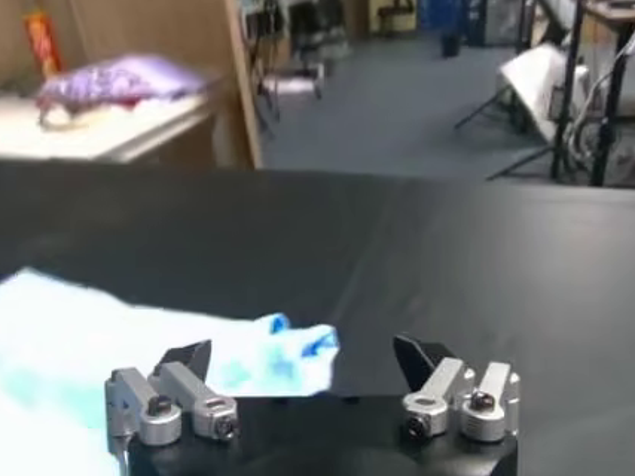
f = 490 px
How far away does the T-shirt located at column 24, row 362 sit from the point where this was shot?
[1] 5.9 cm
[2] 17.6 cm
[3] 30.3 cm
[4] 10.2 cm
[3] 30.3 cm
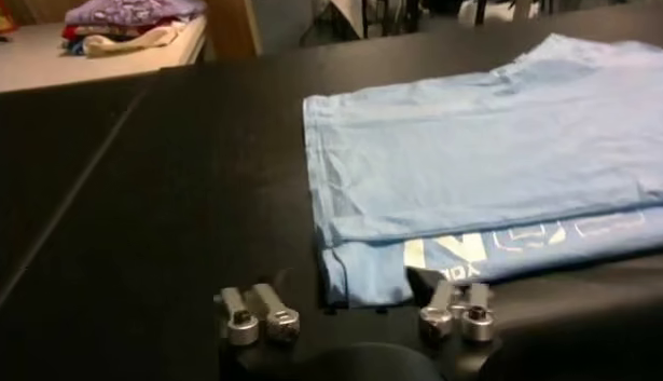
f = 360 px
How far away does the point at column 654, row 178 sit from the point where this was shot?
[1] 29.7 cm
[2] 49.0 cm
[1] 29.7 cm
